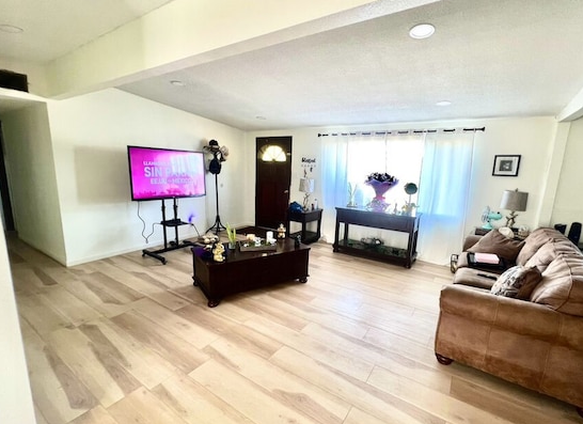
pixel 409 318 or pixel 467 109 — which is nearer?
pixel 409 318

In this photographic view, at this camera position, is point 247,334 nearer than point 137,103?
Yes

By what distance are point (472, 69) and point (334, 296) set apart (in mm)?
2498

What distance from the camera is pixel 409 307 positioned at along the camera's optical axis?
2.73m

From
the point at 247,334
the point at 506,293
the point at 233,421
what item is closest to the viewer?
the point at 233,421

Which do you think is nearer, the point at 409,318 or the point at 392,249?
the point at 409,318

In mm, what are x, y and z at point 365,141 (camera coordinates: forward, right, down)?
(4444, 1284, -1208)

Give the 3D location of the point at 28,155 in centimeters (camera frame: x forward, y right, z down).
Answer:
(380, -377, -81)

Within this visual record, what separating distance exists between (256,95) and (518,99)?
9.70 ft

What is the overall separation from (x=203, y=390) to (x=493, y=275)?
2.79 meters

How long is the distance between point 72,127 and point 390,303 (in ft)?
14.7

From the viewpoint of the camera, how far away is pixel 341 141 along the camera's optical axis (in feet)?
15.4

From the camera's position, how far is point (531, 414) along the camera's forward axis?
1.53 meters

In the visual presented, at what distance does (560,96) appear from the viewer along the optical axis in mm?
2547

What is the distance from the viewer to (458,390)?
5.57ft

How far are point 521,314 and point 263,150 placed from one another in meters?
5.11

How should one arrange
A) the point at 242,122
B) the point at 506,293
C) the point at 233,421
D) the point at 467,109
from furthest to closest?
the point at 242,122 → the point at 467,109 → the point at 506,293 → the point at 233,421

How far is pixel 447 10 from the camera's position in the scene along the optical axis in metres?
1.48

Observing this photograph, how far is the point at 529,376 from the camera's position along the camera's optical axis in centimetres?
160

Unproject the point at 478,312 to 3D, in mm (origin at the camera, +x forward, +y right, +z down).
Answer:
(1700, 1255, 671)

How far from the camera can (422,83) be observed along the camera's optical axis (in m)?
2.50

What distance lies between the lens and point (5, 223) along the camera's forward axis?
5.10 m

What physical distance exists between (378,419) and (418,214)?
3.23 meters
